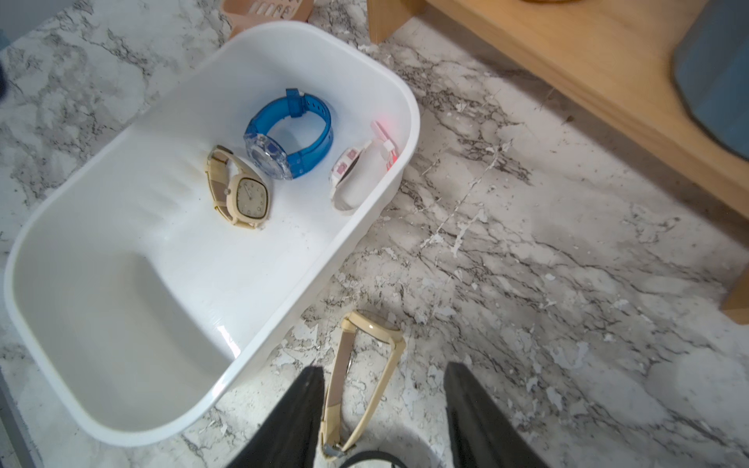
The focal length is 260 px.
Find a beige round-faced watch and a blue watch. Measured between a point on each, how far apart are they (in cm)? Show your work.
Beige round-faced watch: pixel (240, 195), depth: about 19.5 cm
Blue watch: pixel (279, 164), depth: about 20.1 cm
Offset across the image: about 3.5 cm
Depth offset = 20.1 - 19.5 = 0.6 cm
Straight-line distance = sqrt(offset across the image^2 + depth offset^2) = sqrt(3.5^2 + 0.6^2) = 3.6 cm
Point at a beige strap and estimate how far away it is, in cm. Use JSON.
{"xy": [355, 320], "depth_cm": 16.6}
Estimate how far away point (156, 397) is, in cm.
14.8
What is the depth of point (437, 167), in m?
0.23
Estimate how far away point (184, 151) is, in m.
0.20
